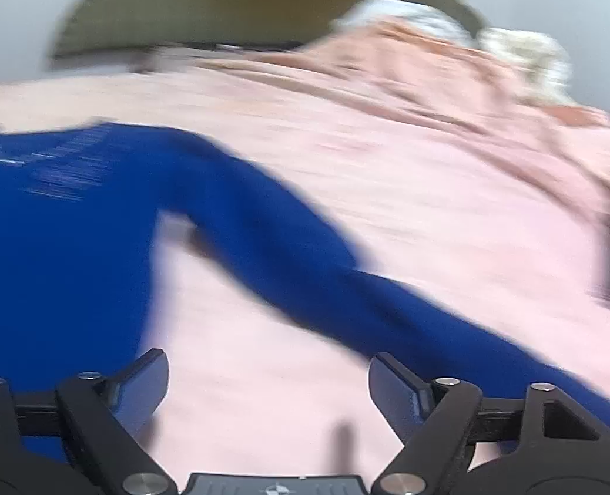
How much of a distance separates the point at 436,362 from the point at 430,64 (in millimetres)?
769

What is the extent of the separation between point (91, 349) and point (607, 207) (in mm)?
511

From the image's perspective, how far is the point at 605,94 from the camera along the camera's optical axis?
1.62 meters

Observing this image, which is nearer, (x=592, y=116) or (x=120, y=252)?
(x=120, y=252)

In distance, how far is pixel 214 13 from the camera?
147.9cm

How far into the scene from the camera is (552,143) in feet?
1.71

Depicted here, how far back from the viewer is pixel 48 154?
37.8 cm

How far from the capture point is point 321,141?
49.0 cm

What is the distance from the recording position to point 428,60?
82.1 centimetres

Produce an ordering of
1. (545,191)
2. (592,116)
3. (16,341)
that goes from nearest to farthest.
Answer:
(16,341) < (545,191) < (592,116)

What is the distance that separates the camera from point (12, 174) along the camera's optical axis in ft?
1.09

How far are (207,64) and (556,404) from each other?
91.5 centimetres

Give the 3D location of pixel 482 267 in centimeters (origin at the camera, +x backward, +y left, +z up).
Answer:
(-30.2, -13.0, -1.4)

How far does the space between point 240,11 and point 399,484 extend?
175.4cm

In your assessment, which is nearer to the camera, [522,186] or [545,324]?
[545,324]

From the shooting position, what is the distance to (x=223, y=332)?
0.21 m

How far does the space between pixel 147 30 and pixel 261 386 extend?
1.60m

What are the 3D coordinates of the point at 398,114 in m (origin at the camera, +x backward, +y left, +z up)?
(-0.589, -0.133, 0.186)

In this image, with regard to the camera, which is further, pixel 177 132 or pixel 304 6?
pixel 304 6

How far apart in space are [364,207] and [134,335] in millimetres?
216

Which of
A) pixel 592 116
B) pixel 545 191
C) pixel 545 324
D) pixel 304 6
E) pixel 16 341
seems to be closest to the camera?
pixel 16 341

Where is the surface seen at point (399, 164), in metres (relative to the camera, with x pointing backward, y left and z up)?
(-0.451, -0.101, 0.088)

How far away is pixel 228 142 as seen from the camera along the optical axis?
456 millimetres
